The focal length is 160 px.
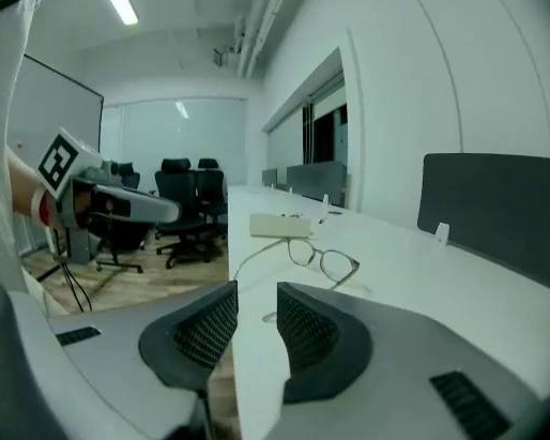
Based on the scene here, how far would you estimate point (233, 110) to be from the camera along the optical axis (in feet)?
7.769

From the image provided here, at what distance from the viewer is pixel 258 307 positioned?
0.205m

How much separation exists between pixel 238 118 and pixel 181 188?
164.1cm

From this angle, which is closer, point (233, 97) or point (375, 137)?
point (375, 137)

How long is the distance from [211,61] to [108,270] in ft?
11.689

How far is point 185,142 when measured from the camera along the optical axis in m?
2.242

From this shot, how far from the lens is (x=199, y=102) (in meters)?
2.125

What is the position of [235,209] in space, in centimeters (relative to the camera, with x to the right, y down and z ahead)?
(-19.2, -5.1, 77.9)

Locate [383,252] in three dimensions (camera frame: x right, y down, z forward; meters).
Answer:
(0.267, 0.082, 0.368)

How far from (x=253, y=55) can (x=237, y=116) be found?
1040 millimetres

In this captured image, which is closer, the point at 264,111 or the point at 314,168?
the point at 314,168

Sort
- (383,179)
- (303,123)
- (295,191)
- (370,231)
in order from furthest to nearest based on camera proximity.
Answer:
(303,123), (295,191), (383,179), (370,231)

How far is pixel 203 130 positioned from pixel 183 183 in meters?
1.195

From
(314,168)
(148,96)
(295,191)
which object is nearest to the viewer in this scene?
(314,168)

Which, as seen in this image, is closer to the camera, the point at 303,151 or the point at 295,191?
the point at 295,191

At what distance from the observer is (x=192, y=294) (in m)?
0.082

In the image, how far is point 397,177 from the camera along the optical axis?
61.8cm

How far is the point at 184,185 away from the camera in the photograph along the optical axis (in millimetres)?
1770

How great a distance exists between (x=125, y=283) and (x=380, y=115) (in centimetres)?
217.5

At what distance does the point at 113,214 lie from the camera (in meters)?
0.123

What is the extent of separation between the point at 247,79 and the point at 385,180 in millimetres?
3005

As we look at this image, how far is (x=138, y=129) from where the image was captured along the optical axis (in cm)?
188.2

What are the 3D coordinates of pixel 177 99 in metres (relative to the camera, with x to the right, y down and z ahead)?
(-1.619, -2.035, 1.972)
